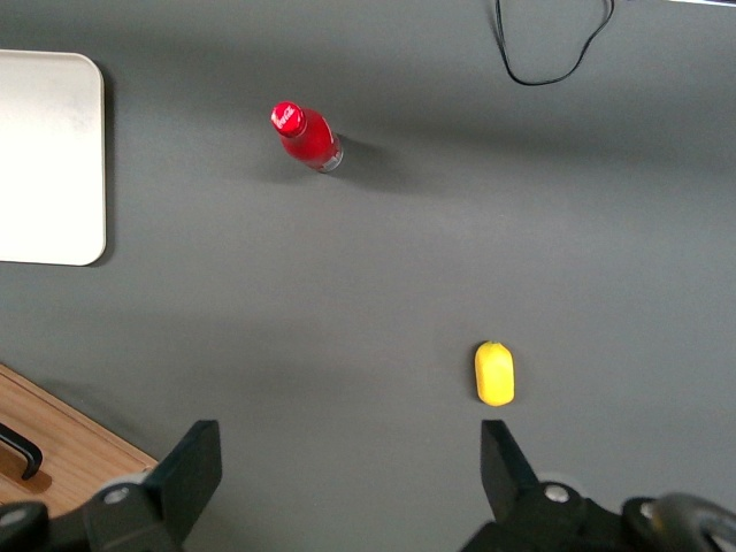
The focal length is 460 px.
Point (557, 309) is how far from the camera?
587 millimetres
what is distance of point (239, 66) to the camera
556 millimetres
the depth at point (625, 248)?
576 millimetres
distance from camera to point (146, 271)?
590 millimetres
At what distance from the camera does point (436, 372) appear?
600 millimetres
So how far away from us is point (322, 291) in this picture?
590 millimetres
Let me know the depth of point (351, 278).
587 millimetres
